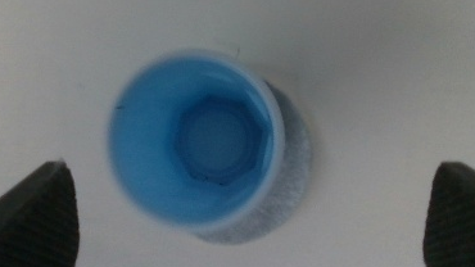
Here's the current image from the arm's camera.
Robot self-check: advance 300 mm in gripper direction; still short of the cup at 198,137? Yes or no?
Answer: No
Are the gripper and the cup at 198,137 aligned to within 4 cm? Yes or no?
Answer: No
